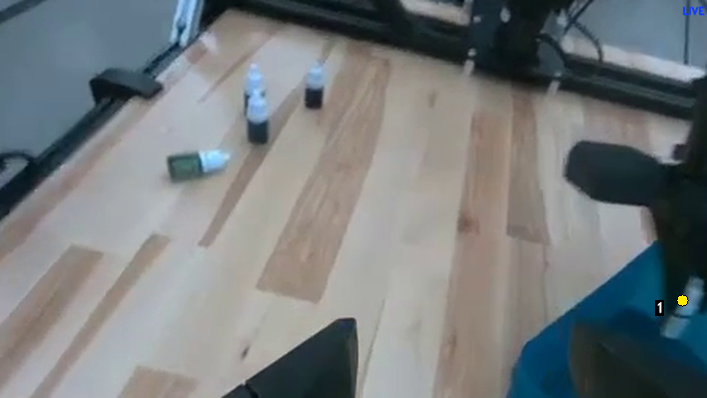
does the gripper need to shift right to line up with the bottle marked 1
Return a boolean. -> true
